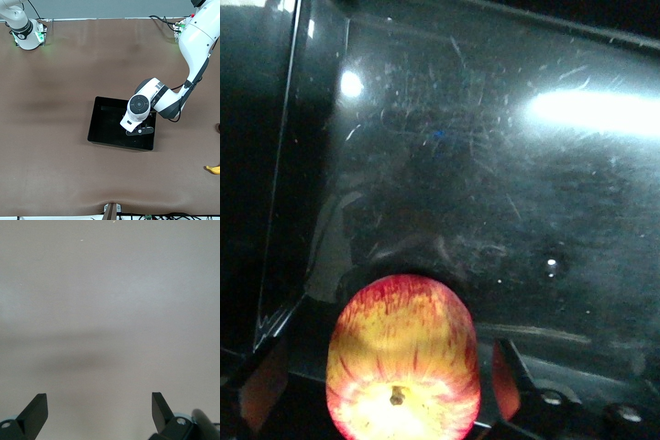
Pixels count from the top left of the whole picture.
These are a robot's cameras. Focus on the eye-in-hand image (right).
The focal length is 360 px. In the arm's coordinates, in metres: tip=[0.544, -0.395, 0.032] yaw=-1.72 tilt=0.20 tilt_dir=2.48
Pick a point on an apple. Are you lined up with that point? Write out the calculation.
Apple: pixel (401, 358)
Going straight down, the gripper lands at: (389, 358)
Gap right in the image ≈ 0.009 m
Gap up in the image ≈ 0.019 m
Image right, in the arm's axes = (cos(yaw), sin(yaw)) = (cos(-1.72), sin(-1.72)) = (-0.149, -0.989)
Image up, in the arm's axes = (-sin(yaw), cos(yaw)) = (0.989, -0.149)
Move = gap right · image right + gap up · image up = 0.009 · (-0.149, -0.989) + 0.019 · (0.989, -0.149) = (0.017, -0.012) m
New position = tip + move = (0.544, -0.395) + (0.017, -0.012) = (0.561, -0.407) m
Distance to move = √(0.017² + (-0.012)²) = 0.021 m
Lined up (within 0.02 m)? 0.021 ≥ 0.02, so no
